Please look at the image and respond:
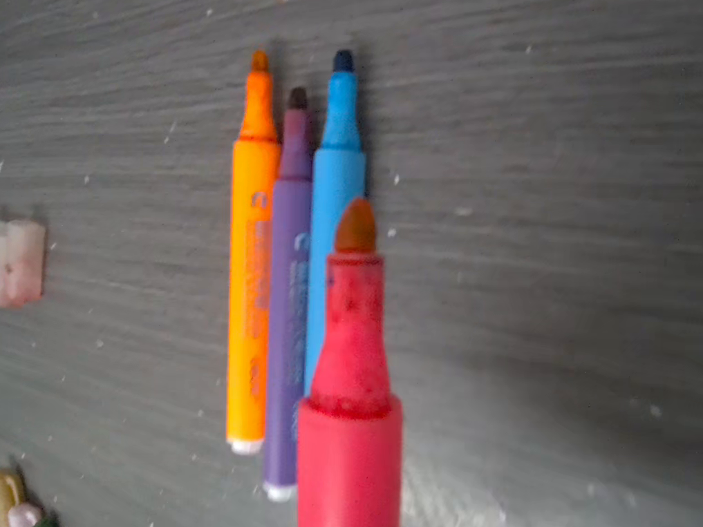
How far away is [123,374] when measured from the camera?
0.207 metres

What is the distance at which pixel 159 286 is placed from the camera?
0.191 m

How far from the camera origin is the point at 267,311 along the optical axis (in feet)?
0.488

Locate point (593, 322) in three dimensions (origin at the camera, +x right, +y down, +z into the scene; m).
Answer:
(0.059, 0.014, 0.113)

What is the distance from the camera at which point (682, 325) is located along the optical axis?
10.4 centimetres

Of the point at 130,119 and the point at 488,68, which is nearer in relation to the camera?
the point at 488,68

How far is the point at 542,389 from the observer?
119 millimetres

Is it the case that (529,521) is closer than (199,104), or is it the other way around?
(529,521)

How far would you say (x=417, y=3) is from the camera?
13.2 cm

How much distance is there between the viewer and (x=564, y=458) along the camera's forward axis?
117 millimetres

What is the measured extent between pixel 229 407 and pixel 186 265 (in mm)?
58

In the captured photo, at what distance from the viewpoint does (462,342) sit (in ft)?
0.424

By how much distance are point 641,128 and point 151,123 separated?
166mm

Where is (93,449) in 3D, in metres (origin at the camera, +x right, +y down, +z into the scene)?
(-0.129, 0.088, 0.224)

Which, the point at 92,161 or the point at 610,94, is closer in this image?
the point at 610,94

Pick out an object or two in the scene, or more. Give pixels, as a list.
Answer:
- red pen (347,465)

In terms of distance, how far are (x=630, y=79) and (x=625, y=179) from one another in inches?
0.80

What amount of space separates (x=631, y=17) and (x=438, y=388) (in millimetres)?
96
